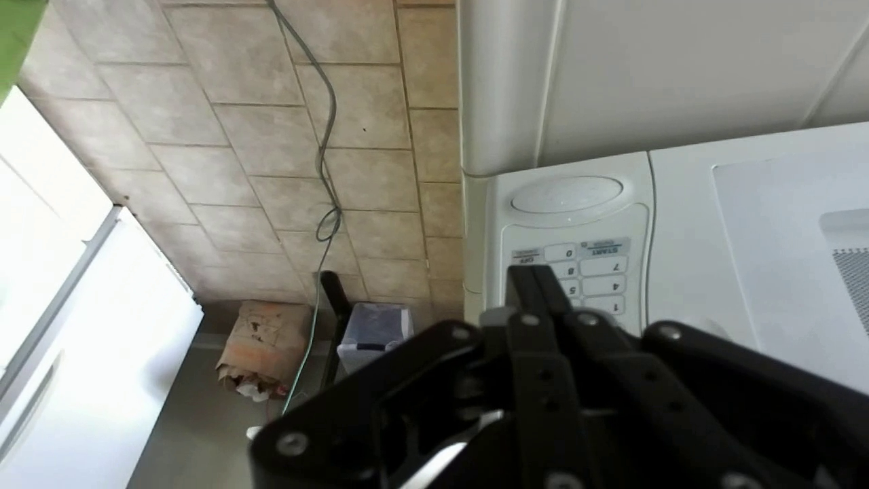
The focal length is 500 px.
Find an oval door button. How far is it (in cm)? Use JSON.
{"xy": [578, 192], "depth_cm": 29.5}
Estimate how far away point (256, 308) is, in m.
2.52
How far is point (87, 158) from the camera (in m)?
1.84
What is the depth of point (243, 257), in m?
2.26
